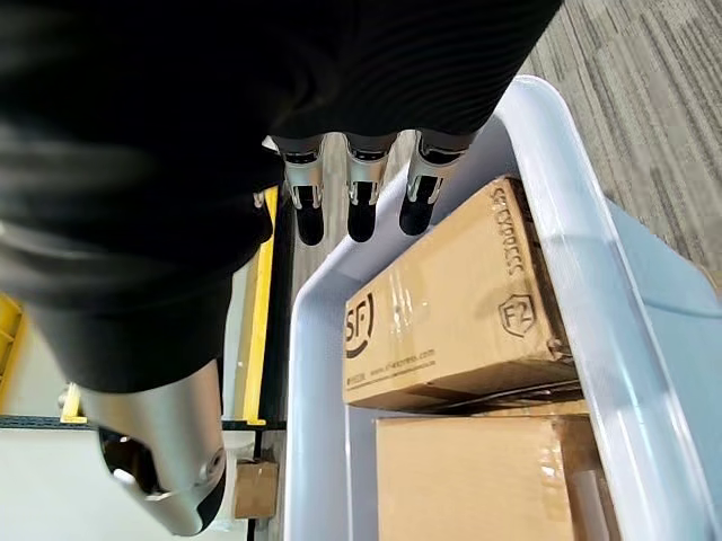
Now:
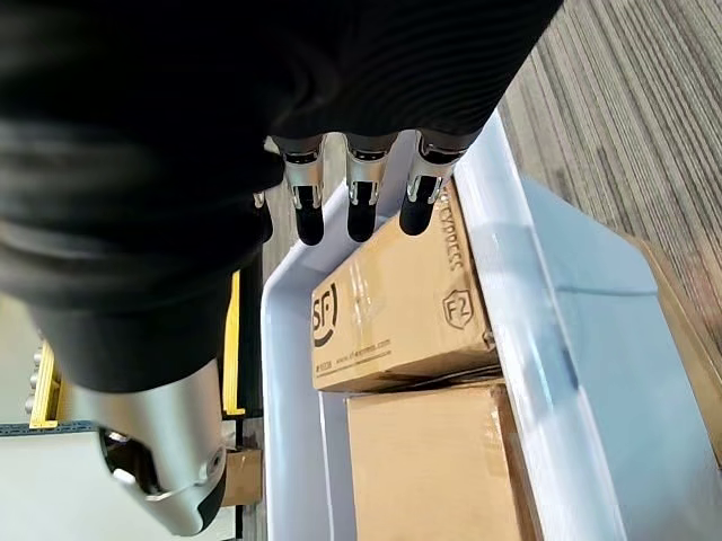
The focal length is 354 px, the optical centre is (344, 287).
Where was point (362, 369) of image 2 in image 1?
[401, 380]
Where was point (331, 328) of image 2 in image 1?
[365, 339]
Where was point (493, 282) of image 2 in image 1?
[572, 277]
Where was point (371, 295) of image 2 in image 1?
[413, 304]
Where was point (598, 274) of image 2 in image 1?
[671, 289]
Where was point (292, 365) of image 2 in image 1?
[320, 378]
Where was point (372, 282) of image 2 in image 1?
[415, 289]
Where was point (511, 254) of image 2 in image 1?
[593, 247]
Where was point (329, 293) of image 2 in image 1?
[366, 303]
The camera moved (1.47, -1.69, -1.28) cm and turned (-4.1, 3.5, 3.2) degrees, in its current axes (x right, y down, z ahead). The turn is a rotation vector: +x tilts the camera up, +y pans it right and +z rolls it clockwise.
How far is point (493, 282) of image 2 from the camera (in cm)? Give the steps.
In image 1: (572, 277)
Lens distortion: small
With the camera's turn undone = (572, 277) rotated by (4.1, -3.5, -3.2) degrees = (542, 241)
Shift in x = 542 - 493 = 49 px
Pixels from centre = 542 - 344 = 198 px
Depth = (focal length * move right - pixels from centre * move ahead) / shift = (354 * 1.47 - 198 * (-1.28)) / 49 = (520.38 - (-253.44)) / 49 = 773.82 / 49 = 15.8 cm
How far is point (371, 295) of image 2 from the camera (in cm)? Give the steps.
In image 1: (413, 304)
Lens distortion: small
With the camera's turn undone = (413, 304) rotated by (4.1, -3.5, -3.2) degrees = (391, 275)
Shift in x = 391 - 371 = 20 px
Pixels from centre = 391 - 344 = 47 px
Depth = (focal length * move right - pixels from centre * move ahead) / shift = (354 * 1.47 - 47 * (-1.28)) / 20 = (520.38 - (-60.16)) / 20 = 580.54 / 20 = 29.0 cm
